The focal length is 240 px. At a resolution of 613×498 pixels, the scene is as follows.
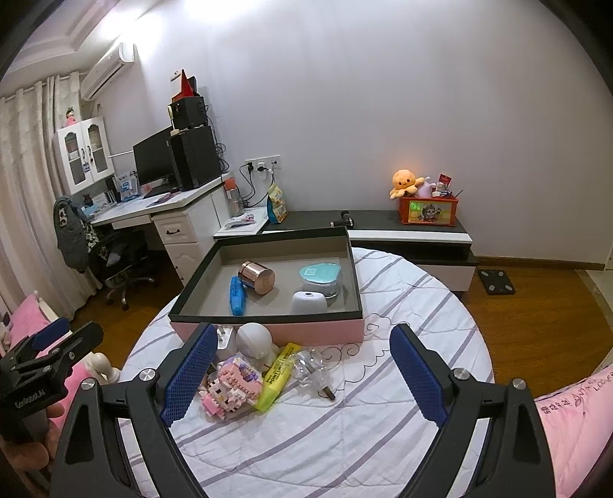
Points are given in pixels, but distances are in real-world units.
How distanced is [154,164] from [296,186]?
110.3cm

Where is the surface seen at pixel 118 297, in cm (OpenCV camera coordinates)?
(-169.0, 31.7, 169.1)

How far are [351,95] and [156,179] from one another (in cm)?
147.1

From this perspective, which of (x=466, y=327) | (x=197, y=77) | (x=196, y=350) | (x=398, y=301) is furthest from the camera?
(x=197, y=77)

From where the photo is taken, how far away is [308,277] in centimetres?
37.0

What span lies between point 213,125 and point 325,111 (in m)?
0.747

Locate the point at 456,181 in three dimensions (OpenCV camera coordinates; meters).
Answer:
(0.948, -0.496, 1.159)

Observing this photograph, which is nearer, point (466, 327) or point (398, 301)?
point (466, 327)

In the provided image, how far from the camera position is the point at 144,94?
1.243 metres

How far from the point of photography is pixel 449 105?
0.922 metres

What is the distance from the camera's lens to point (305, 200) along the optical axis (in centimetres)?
150.1

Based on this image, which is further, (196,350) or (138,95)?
(138,95)

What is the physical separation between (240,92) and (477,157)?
151.5 cm

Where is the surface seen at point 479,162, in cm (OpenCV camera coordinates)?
(108.4, -60.8, 104.1)

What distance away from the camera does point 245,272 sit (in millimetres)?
395

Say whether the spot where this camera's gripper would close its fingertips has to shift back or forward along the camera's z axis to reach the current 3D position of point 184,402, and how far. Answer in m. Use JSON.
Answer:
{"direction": "back", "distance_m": 0.060}

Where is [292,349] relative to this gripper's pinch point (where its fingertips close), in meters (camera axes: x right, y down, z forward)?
(-0.013, 0.076, 0.163)

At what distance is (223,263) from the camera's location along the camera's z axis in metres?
0.502

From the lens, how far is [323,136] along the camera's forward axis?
124.2 centimetres

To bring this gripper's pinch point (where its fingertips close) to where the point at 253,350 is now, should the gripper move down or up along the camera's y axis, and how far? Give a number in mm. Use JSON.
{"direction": "down", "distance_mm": 63}

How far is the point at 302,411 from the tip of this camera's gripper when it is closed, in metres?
0.161

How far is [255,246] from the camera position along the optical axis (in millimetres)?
492

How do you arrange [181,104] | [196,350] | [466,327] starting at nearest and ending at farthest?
[196,350]
[466,327]
[181,104]

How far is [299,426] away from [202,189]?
1.305 metres

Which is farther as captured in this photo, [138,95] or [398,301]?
[138,95]

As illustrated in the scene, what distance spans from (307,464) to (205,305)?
12.36 inches

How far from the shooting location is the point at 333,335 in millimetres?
291
